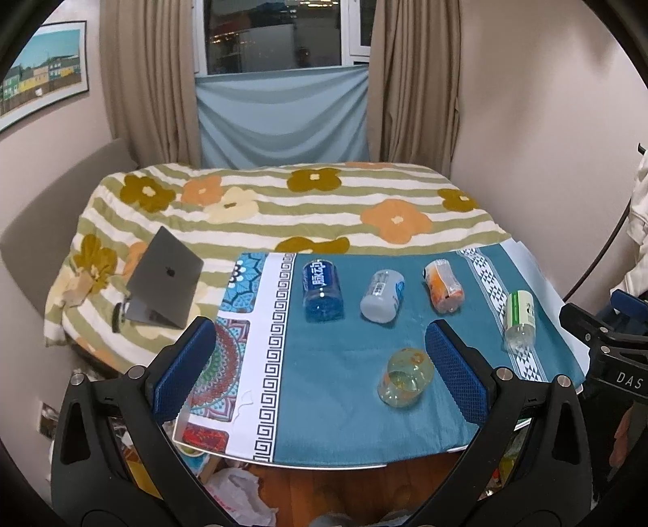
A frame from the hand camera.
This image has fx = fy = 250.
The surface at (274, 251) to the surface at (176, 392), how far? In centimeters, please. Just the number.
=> 76.7
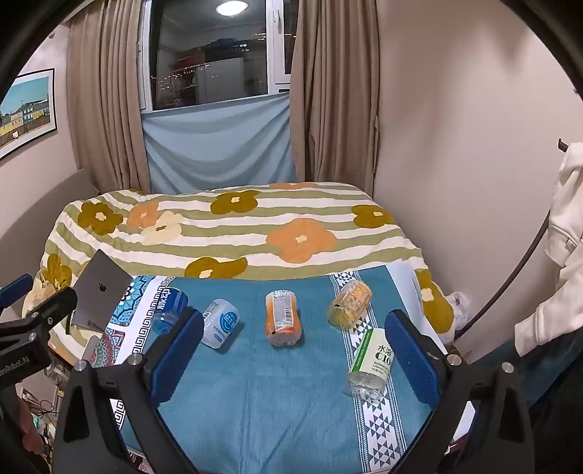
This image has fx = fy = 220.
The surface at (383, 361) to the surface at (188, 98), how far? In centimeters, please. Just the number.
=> 170.5
